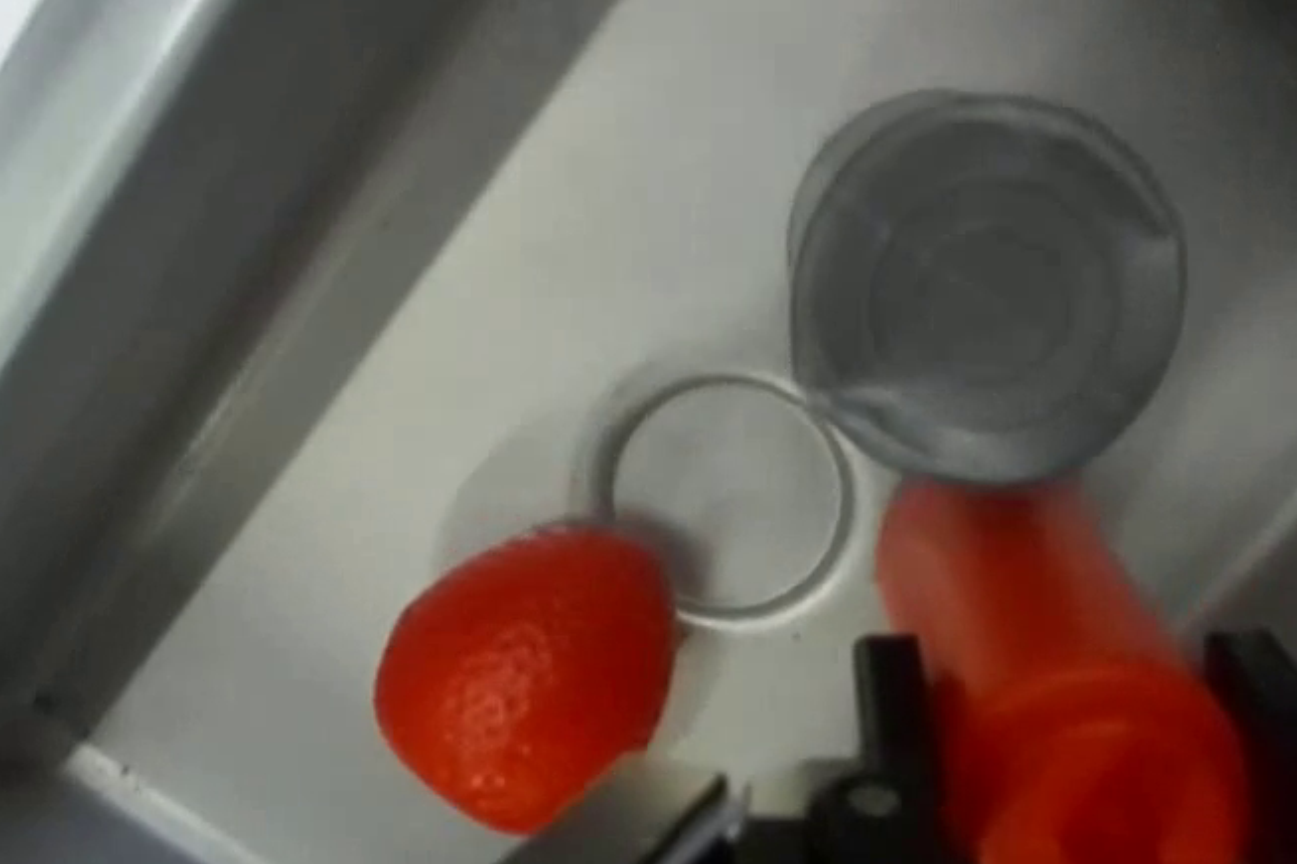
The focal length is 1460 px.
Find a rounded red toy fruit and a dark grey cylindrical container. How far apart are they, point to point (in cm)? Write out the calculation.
Rounded red toy fruit: at (533, 678), depth ≈ 20.4 cm
Dark grey cylindrical container: at (988, 298), depth ≈ 15.0 cm
Difference in the image plane ≈ 7.2 cm
Depth difference = 20.4 - 15.0 = 5.4 cm
Distance = sqrt(difference in the image plane^2 + depth difference^2) = sqrt(7.2^2 + 5.4^2) = 9.0 cm
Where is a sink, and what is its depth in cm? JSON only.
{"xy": [622, 211], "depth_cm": 21.3}
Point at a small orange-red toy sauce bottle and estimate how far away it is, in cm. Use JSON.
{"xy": [1065, 706], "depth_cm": 14.4}
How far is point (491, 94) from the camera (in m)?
0.207
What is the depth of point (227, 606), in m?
0.235
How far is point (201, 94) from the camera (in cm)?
15.1
